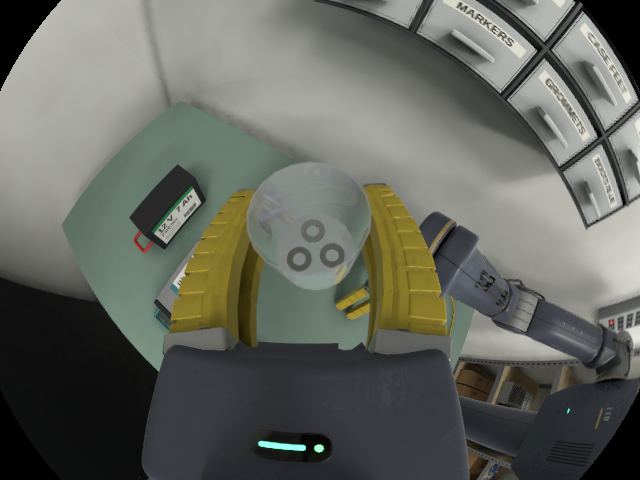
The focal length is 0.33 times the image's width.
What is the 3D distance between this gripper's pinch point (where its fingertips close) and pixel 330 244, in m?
0.033

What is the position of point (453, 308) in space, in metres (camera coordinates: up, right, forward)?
(-0.185, 0.360, 0.476)

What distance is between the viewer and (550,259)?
0.287 m

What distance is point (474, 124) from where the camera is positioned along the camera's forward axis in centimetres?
23.9

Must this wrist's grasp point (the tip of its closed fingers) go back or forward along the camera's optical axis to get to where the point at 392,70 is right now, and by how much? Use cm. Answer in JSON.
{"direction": "forward", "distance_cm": 10.1}

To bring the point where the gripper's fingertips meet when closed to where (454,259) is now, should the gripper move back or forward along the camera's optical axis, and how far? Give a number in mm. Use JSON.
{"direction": "forward", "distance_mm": 33}

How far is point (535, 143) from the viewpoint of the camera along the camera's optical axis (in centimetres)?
18.2

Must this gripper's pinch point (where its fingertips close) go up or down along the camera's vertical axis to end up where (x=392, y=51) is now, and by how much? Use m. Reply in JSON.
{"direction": "up", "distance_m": 0.269}

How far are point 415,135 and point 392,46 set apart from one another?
0.165m

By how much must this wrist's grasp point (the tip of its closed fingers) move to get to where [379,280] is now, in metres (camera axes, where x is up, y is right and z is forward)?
(-0.033, 0.029, -0.064)

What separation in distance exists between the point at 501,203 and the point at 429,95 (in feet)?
0.814

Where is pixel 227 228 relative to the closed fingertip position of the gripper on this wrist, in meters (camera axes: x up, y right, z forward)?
(-0.011, -0.042, -0.044)

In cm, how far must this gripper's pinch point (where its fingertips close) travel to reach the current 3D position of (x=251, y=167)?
41.7

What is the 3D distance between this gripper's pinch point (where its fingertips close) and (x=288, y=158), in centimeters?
43.2

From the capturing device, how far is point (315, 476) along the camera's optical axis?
0.083 feet

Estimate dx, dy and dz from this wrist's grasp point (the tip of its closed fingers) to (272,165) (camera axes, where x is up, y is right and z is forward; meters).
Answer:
(0.172, -0.114, 0.360)

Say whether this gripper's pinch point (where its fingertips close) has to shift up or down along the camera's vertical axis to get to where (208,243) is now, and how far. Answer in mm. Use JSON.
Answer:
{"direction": "down", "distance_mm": 18}

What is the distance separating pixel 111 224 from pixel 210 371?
60.2 centimetres

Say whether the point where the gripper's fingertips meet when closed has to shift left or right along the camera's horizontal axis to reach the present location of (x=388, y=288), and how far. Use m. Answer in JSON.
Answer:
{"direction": "right", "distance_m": 0.030}

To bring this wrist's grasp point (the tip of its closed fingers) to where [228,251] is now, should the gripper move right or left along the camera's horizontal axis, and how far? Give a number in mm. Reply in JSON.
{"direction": "left", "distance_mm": 36}
